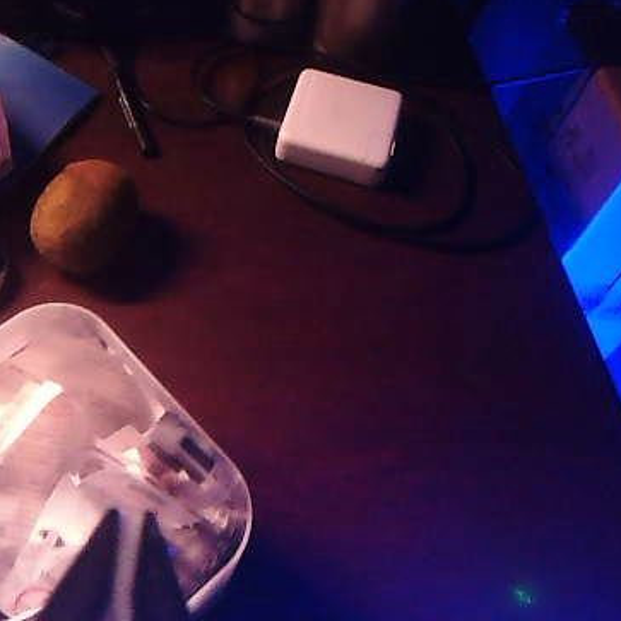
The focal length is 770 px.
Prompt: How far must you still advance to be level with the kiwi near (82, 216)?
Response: 0.327 m.

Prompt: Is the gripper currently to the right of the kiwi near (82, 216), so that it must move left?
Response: Yes.

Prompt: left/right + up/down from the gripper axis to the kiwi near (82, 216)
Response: Left: 0.064 m; down: 0.140 m.

